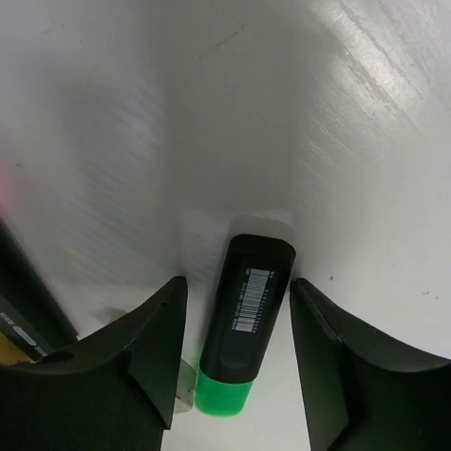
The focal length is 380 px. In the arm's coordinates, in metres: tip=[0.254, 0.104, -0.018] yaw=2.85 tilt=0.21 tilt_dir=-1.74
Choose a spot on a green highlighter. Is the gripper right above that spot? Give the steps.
Green highlighter: at (254, 277)
Going straight down, the gripper lands at: (237, 281)
Offset right in the picture ≈ 0.006 m
Offset up in the picture ≈ 0.013 m
Picture right, in the arm's axes = (cos(yaw), sin(yaw)) = (cos(2.85), sin(2.85)) = (-0.958, 0.287)
Picture up, in the arm's axes = (-sin(yaw), cos(yaw)) = (-0.287, -0.958)
Move = offset right * picture right + offset up * picture up = 0.006 * (-0.958, 0.287) + 0.013 * (-0.287, -0.958) = (-0.009, -0.011) m
Target = tip + move = (0.254, 0.104) + (-0.009, -0.011) = (0.245, 0.093) m
Distance to move = sqrt((-0.009)^2 + (-0.011)^2) = 0.014 m
Lined up (within 0.02 m)? 0.014 < 0.02, so yes
